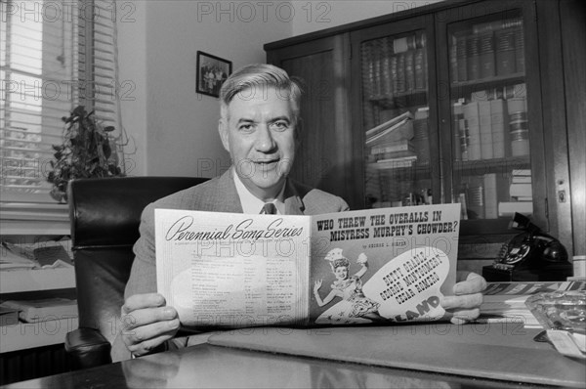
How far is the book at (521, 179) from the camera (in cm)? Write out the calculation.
Endpoints: (510, 179), (531, 179)
Real size ≈ 8.1 cm
Size in the image = 531 − 510 = 21 px
Focal length ≈ 570 px
Distance = focal length × real size ÷ size in the image = 570 × 8.1 ÷ 21 = 219.9 cm
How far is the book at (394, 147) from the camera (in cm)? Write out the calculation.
Endpoints: (370, 148), (413, 145)
Real size ≈ 19.1 cm
Size in the image = √((413 − 370)² + (148 − 145)²) = 43 px
Distance = focal length × real size ÷ size in the image = 570 × 19.1 ÷ 43 = 253.2 cm
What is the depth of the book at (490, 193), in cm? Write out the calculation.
Endpoints: (490, 173), (491, 218)
Real size ≈ 18.5 cm
Size in the image = √((491 − 490)² + (218 − 173)²) = 45 px
Distance = focal length × real size ÷ size in the image = 570 × 18.5 ÷ 45 = 234.3 cm
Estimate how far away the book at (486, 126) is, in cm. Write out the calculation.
Endpoints: (484, 100), (487, 159)
Real size ≈ 24.7 cm
Size in the image = √((487 − 484)² + (159 − 100)²) = 59 px
Distance = focal length × real size ÷ size in the image = 570 × 24.7 ÷ 59 = 238.6 cm
